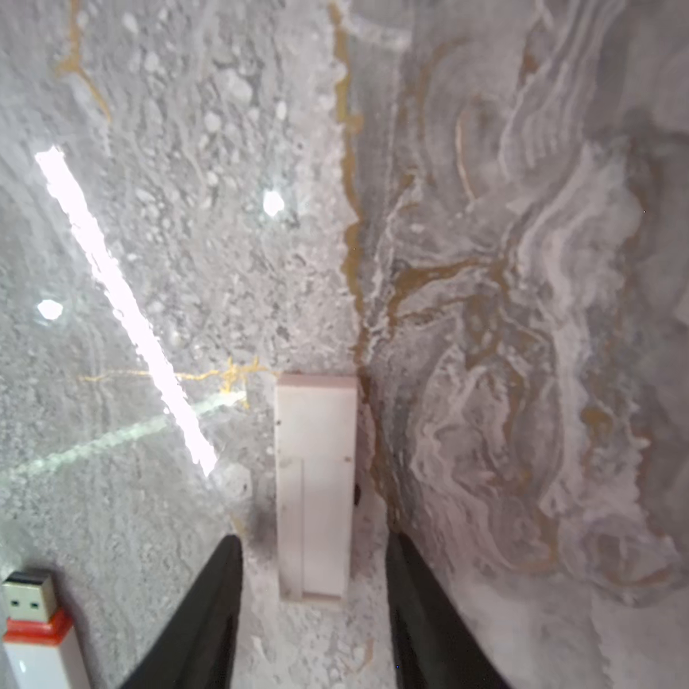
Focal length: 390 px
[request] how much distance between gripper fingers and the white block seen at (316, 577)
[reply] 0.6 cm.
